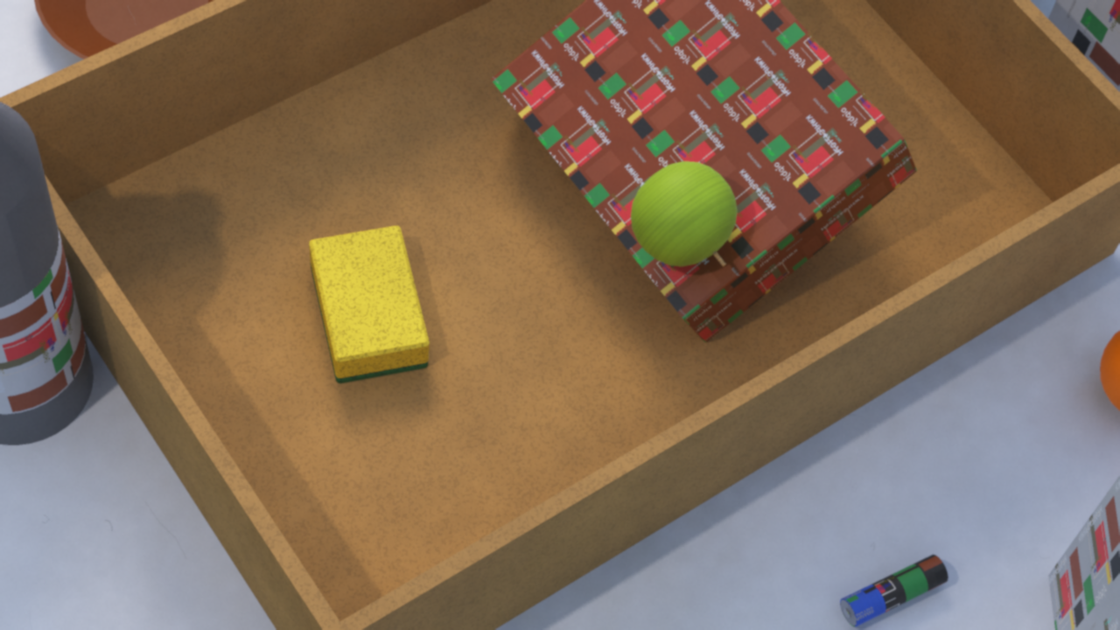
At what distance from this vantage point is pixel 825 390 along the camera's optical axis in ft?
3.906

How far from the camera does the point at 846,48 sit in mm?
1405

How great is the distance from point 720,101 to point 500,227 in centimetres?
16.8

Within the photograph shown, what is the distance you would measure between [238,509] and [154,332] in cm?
21.0

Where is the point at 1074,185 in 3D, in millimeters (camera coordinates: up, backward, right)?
(85, -1321, 339)

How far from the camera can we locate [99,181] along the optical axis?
129.2cm

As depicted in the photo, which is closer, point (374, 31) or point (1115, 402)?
point (1115, 402)

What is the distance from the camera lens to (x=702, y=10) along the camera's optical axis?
126.9cm

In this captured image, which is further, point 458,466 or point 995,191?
point 995,191

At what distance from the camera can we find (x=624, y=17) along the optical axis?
128.4 centimetres

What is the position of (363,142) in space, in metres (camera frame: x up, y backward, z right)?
(0.115, -1.332, -0.130)

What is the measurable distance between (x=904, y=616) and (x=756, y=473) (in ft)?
0.406

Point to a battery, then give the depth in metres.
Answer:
(893, 590), 1.179 metres

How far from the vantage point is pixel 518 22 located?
4.574ft

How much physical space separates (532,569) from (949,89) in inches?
19.41

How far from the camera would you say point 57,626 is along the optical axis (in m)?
1.147

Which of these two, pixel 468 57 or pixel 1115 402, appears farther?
pixel 468 57

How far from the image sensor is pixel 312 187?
4.300ft
